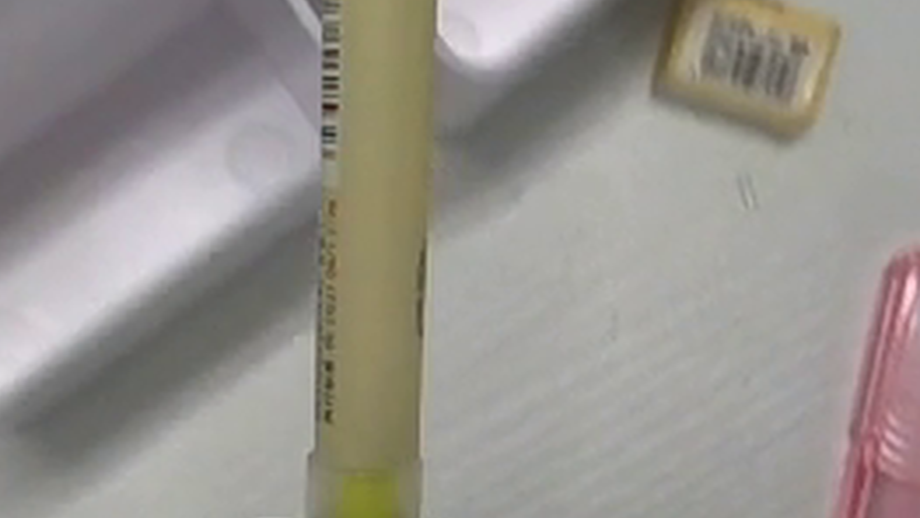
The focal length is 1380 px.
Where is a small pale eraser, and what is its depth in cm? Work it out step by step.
Position in the image: (750, 57)
Endpoints: (670, 34), (827, 83)
Size in the image = sqrt((827 - 670)^2 + (83 - 34)^2) = 164 px
True size: about 3.4 cm
Depth = focal length * true size / size in the image = 1380 * 3.4 / 164 = 28.6 cm
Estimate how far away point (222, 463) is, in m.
0.29
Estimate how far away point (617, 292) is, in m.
0.29
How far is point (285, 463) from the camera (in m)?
0.29
